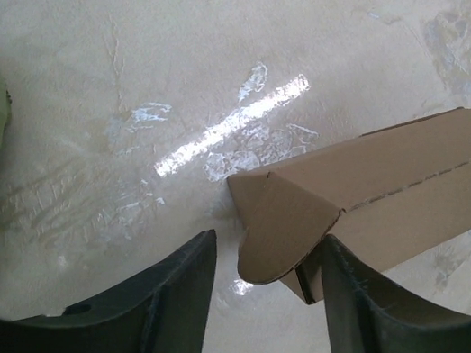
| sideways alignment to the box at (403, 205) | Right: 6.3cm. |
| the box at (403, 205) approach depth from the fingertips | 2.0cm. |
